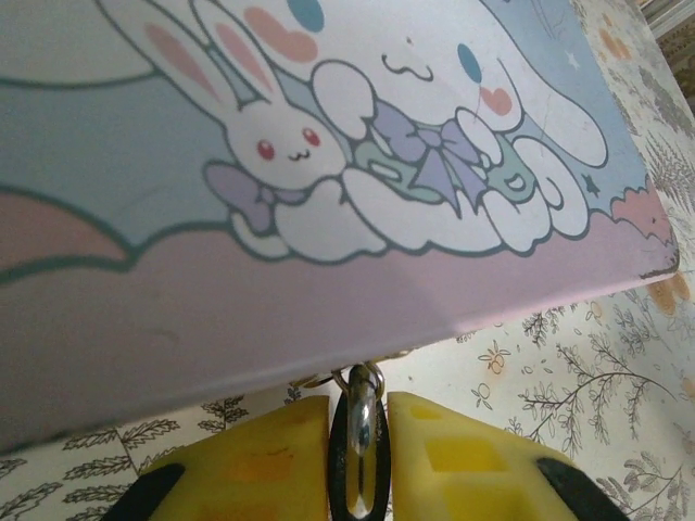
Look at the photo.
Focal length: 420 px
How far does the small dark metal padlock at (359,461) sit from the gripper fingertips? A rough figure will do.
1 inch
